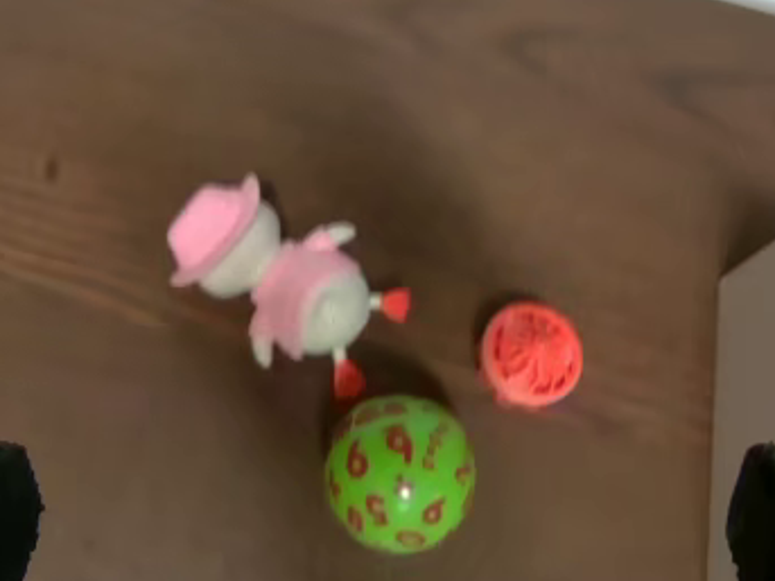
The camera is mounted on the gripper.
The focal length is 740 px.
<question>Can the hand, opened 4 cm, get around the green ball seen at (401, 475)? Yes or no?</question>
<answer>no</answer>
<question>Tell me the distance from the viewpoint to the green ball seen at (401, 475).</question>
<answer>297 mm</answer>
